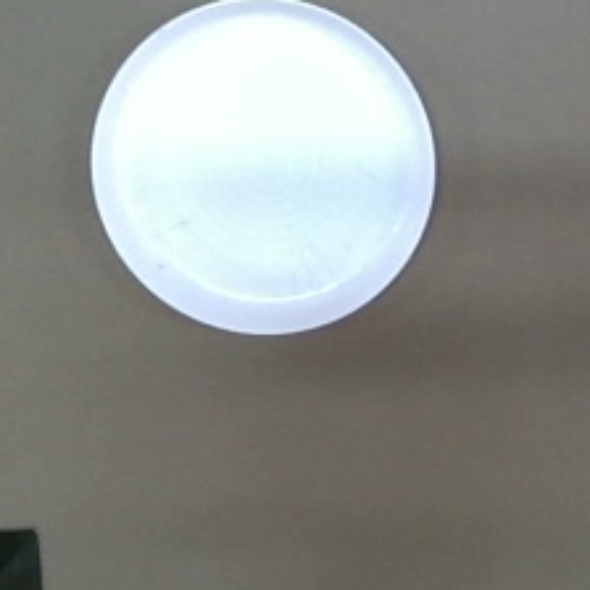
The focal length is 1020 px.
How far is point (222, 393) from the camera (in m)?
0.588
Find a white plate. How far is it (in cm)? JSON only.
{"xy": [262, 161], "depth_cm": 56.4}
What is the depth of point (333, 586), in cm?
60.9
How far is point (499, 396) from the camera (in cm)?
59.2
